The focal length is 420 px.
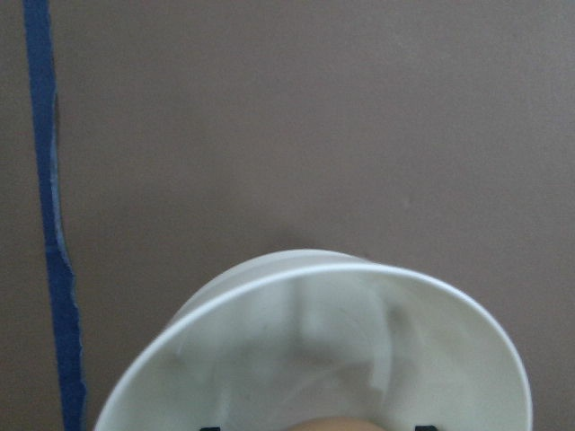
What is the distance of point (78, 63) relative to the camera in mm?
166

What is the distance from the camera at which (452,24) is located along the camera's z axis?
184mm

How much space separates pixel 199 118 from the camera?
6.68 inches

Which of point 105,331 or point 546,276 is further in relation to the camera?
point 546,276

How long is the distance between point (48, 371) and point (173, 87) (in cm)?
12.0

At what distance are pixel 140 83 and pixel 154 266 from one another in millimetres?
73

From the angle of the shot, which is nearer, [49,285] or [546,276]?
[49,285]

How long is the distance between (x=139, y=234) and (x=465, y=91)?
0.151 meters

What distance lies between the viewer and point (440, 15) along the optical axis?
18.4 cm

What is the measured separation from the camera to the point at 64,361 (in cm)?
15.8

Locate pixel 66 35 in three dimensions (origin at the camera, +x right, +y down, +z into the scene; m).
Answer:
(-0.088, -0.073, 0.166)

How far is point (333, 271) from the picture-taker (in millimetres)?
168

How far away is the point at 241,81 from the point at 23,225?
102 millimetres

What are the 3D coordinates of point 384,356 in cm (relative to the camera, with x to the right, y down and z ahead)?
(4.0, 5.8, 17.4)

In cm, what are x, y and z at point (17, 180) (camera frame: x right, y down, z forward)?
(-10.4, -1.4, 16.1)

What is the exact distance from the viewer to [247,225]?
0.555 ft

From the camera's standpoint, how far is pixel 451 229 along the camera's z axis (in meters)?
0.178

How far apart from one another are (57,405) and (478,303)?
0.173 meters

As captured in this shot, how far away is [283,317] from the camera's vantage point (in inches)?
6.65

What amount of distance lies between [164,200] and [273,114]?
0.056m
